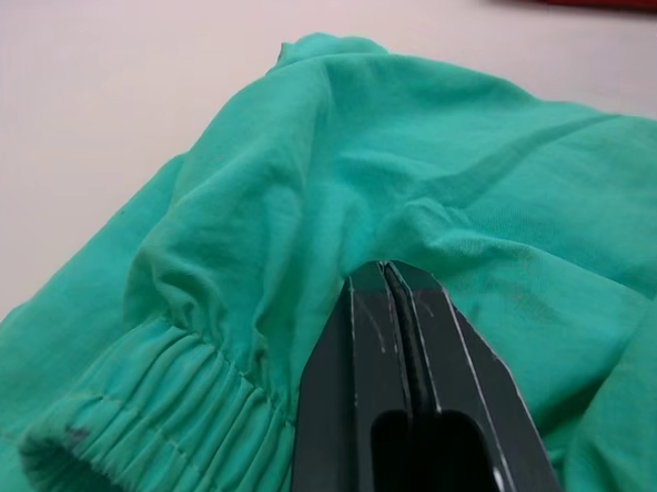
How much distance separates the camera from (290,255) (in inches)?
3.72

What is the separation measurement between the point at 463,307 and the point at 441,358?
3.2 cm

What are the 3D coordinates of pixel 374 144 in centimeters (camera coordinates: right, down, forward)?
(1.4, -3.1, 13.2)

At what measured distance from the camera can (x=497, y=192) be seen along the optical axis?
115 millimetres

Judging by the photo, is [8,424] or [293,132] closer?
[8,424]

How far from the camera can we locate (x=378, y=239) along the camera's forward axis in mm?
105

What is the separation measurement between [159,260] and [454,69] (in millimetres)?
124

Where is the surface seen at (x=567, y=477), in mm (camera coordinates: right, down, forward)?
(37, 36, 66)

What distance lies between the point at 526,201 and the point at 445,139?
34 mm

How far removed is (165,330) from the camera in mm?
74

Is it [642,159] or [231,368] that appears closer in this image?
[231,368]

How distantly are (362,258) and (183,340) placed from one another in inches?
1.75

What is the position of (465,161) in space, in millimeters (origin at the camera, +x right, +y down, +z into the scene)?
(39, -24, 123)

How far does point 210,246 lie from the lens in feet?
0.28

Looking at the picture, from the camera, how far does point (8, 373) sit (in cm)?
8.6

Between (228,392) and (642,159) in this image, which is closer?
(228,392)

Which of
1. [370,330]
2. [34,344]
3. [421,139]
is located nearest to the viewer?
[370,330]

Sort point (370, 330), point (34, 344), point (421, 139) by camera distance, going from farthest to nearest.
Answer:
1. point (421, 139)
2. point (34, 344)
3. point (370, 330)

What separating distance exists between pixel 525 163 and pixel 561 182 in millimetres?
11

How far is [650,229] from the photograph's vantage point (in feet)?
0.34

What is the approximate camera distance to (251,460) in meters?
0.07

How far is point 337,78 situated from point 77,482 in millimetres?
123

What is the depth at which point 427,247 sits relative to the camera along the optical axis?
0.329 ft
